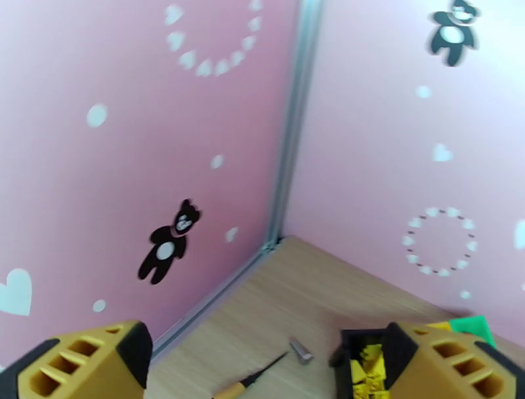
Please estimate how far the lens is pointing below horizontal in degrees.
34°
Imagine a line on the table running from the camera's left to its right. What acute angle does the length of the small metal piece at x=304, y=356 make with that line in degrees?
69°
